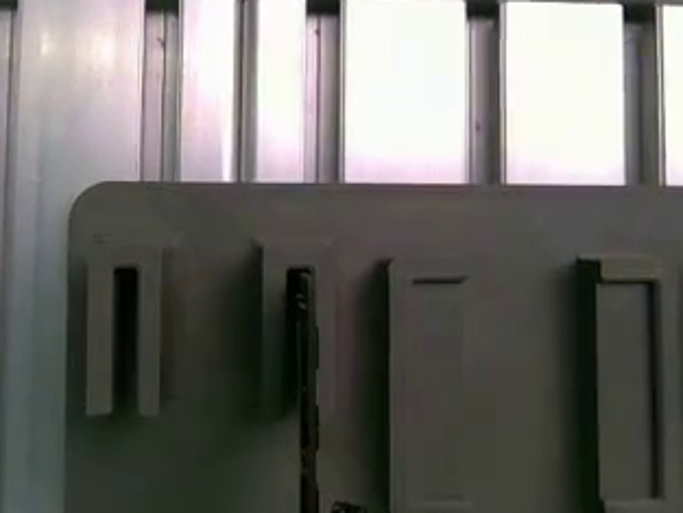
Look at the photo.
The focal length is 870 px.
The distance from the camera to point (40, 359) is 0.199m.
The Euclidean distance from the raised blocks @ (123, 337) to point (640, 378) measures 0.116m.
The z-distance from the camera to the raised blocks @ (123, 337) is 0.182m.
From the lens, point (640, 378) is about 0.204m away.
Point (393, 9) is at a depth of 0.210m.
Point (267, 173) lies at roughly 0.205m from the camera.
Measured from the camera, point (579, 492) is 0.212m away.
